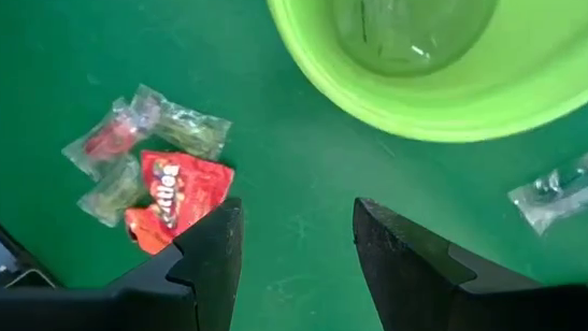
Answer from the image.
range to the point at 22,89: 282 millimeters.
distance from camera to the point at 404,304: 77 millimeters.
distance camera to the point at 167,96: 268 millimeters.
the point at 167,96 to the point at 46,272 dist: 222 millimeters.
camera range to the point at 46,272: 328 millimeters.
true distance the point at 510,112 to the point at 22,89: 351 millimeters.
